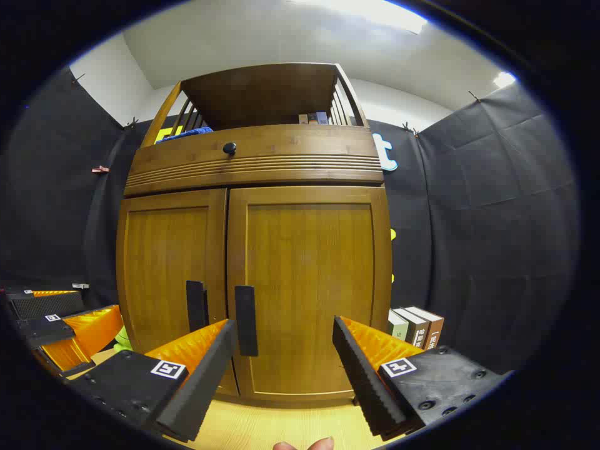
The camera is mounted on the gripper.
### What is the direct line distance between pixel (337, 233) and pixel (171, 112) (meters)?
Estimated: 1.476 m.

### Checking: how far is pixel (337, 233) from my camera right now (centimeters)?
It's roughly 32.7 cm from the lens.

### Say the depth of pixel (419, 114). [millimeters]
Around 1640 mm.

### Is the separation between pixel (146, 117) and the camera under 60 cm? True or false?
False.

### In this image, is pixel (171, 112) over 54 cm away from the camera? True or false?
True.

